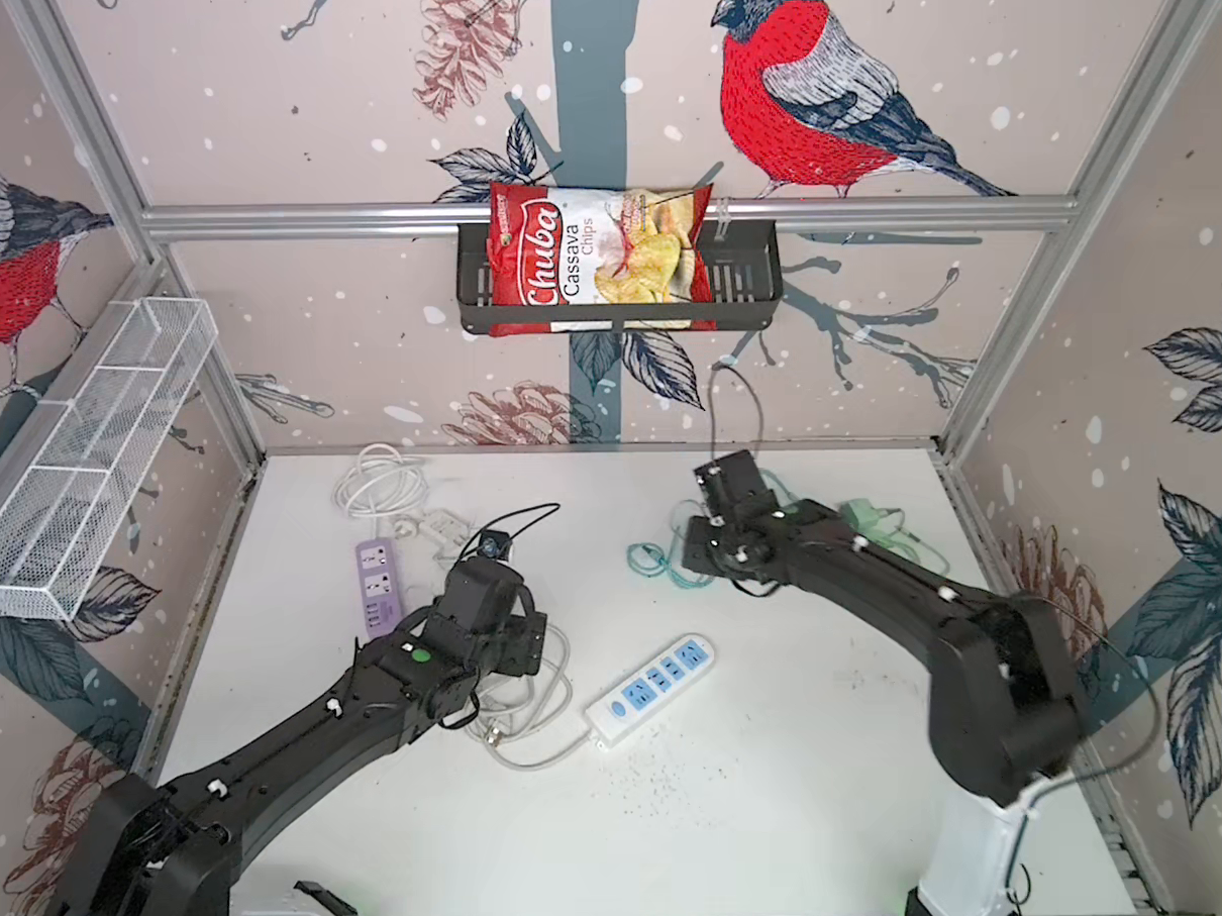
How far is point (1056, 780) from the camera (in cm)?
54.0
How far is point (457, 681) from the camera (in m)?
0.614
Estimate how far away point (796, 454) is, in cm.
126.8
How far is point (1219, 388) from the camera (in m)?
0.756
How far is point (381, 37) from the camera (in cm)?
83.5
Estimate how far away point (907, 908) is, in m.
0.684
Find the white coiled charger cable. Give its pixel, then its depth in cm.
(393, 484), 119.5 cm
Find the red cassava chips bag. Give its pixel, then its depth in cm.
(547, 243), 90.9 cm
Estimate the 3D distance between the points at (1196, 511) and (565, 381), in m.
0.825
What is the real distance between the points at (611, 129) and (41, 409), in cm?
72.8
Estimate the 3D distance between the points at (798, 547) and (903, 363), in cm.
66.7
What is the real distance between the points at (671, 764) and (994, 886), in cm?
36.7
